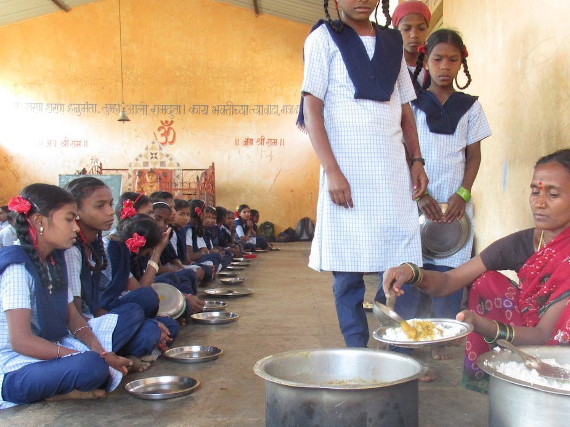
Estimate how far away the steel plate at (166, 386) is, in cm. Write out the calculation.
Edge pixels: (124, 389), (200, 383)
Actual size ≈ 32.7 cm
Size in the image = √((200 − 124)² + (389 − 383)²) = 76 px
Focal length ≈ 580 px
Distance from the camera = focal length × actual size ÷ size in the image = 580 × 32.7 ÷ 76 = 249.6 cm
